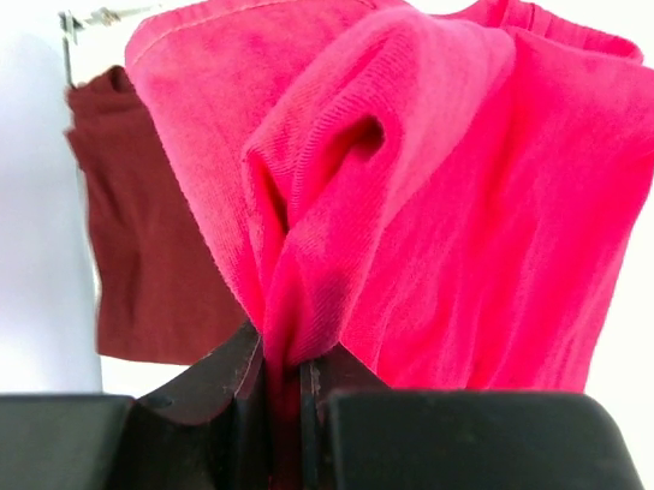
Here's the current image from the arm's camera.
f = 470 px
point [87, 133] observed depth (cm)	35.0
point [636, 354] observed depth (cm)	27.3
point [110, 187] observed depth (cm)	35.5
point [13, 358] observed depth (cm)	38.8
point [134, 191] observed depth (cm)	34.8
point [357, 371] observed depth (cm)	8.8
